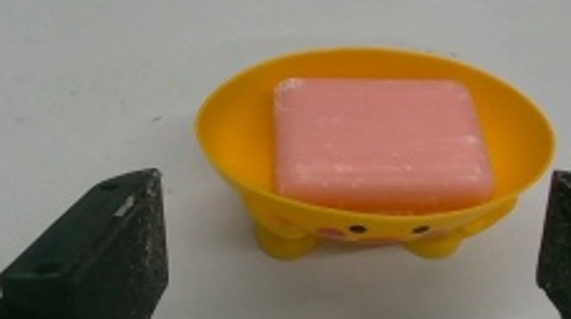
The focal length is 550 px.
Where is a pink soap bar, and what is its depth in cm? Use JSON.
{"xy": [381, 146], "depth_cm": 18.8}
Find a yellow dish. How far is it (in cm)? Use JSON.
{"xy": [232, 124], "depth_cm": 20.2}
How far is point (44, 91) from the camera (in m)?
0.260
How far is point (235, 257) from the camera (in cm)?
22.1
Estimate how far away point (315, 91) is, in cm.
20.0
